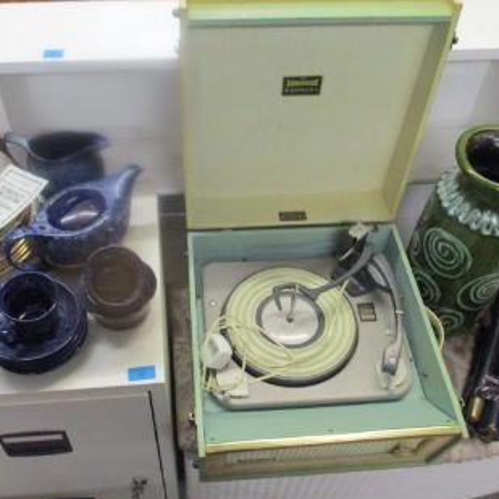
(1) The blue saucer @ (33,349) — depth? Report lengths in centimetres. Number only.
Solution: 135.3
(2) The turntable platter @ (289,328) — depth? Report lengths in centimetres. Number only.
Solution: 148.8
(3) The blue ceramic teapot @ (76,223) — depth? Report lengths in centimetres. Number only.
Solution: 147.9
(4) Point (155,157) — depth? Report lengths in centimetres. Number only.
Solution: 164.1
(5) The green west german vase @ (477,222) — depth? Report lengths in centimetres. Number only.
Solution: 141.5
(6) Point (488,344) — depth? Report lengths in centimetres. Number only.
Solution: 158.3
